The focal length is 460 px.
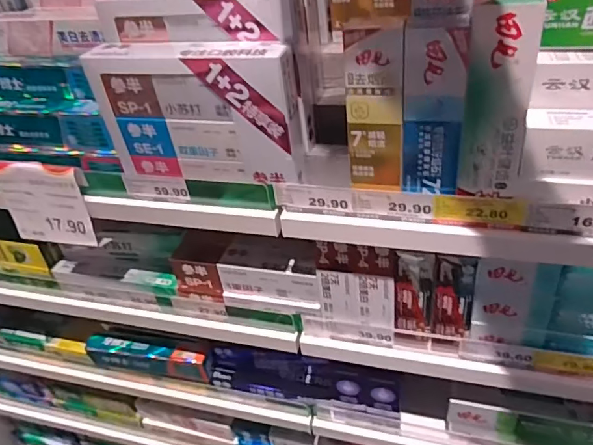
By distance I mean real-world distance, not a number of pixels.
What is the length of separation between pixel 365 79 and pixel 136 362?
699mm

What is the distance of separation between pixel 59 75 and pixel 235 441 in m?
0.793

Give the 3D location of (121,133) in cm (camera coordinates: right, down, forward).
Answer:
(-20.8, -10.7, 55.4)

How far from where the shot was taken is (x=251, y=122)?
0.490 metres

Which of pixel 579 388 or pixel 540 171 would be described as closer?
pixel 540 171

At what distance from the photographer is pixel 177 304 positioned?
2.407 ft

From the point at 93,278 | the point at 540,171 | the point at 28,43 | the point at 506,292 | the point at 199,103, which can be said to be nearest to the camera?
the point at 540,171

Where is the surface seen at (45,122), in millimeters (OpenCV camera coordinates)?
(-327, -131, 609)

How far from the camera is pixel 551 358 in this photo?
1.942 feet

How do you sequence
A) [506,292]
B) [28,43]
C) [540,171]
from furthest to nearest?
[28,43], [506,292], [540,171]

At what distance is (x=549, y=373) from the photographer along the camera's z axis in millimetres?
598

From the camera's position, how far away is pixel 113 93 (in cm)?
51.7

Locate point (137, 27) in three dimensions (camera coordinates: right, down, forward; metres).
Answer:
(-0.179, -0.220, 0.517)

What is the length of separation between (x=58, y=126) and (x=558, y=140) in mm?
585

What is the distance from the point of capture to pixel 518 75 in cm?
39.1

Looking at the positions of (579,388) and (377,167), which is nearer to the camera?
(377,167)

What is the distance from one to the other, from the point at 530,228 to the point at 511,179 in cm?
6.3

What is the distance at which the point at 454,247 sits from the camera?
0.522m

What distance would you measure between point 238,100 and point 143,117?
127mm

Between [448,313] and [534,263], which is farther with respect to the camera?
[448,313]

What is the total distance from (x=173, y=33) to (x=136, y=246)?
15.19 inches

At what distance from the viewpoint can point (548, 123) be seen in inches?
16.86

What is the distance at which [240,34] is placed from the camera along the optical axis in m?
0.483
